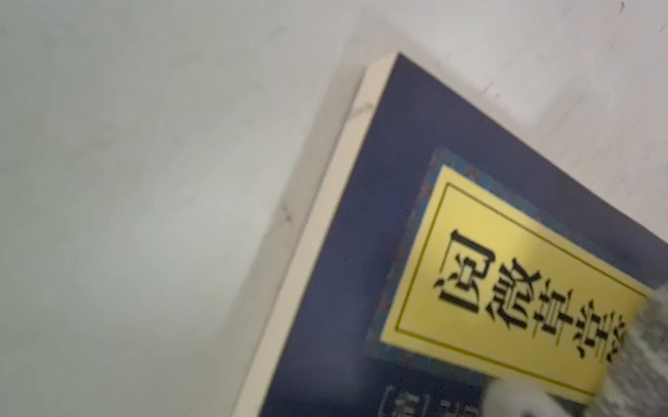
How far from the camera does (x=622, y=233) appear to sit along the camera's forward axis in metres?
0.111

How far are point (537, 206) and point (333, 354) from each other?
49mm

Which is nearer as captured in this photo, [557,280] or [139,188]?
[139,188]

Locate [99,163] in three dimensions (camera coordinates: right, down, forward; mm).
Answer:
(-28, -6, 77)

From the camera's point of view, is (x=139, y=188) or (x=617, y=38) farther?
(x=617, y=38)

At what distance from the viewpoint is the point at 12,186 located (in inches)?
2.91

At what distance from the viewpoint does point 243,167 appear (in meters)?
0.084

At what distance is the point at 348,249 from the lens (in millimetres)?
87

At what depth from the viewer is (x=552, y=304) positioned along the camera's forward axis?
0.103 m

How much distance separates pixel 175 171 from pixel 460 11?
5.7 centimetres

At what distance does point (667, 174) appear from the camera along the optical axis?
0.125 m

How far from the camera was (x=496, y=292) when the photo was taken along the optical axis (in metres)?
0.097

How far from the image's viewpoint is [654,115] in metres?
0.121

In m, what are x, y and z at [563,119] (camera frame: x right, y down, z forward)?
(0.052, -0.019, 0.108)

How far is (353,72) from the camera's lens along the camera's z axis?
89 mm

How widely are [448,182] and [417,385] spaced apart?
1.37 inches

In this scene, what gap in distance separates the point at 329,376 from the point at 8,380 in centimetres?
3.9

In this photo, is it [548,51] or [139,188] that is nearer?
[139,188]

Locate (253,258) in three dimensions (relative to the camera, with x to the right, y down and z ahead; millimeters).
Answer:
(-11, 7, 86)

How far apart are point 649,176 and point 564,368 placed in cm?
5.5

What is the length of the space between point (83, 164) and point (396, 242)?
0.146 ft
